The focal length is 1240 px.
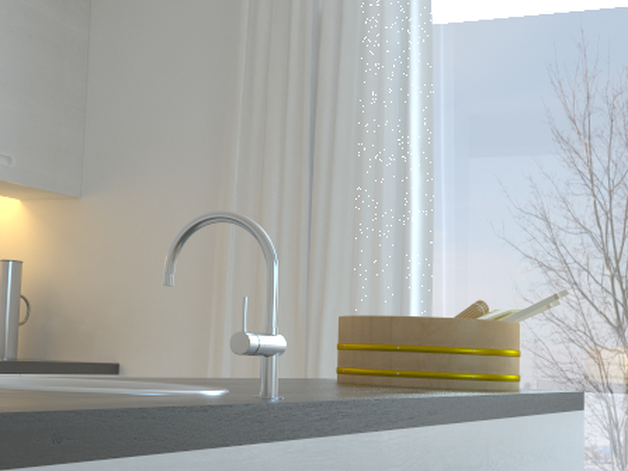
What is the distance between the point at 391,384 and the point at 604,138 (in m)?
1.73

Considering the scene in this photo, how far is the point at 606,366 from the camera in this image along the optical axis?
388 cm

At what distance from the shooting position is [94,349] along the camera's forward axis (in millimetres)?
4462

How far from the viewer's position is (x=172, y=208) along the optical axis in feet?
14.4

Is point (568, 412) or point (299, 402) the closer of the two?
point (299, 402)

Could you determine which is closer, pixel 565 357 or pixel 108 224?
pixel 565 357

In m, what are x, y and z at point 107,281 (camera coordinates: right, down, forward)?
(-0.75, 0.17, 4.47)

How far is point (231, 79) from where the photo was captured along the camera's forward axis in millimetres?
4289

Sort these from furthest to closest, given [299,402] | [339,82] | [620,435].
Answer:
[339,82] → [620,435] → [299,402]

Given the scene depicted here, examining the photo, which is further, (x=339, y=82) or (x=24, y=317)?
(x=24, y=317)

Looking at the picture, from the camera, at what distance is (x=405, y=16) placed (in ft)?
13.4

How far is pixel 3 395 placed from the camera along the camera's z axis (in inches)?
44.9

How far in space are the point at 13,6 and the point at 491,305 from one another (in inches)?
74.0

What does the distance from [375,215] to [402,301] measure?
0.29 meters

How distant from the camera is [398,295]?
3.99 meters

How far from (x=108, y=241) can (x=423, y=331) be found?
2220mm

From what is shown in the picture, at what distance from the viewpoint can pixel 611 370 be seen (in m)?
3.87

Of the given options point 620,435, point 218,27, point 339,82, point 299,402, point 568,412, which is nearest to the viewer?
point 299,402

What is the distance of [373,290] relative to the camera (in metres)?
3.98

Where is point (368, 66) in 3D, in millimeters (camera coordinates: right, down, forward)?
(176, -548, 4073)

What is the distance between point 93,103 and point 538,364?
6.09 ft

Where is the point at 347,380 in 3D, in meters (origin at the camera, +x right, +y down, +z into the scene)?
(0.07, 0.30, 2.58)

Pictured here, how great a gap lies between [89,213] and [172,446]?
11.6 feet
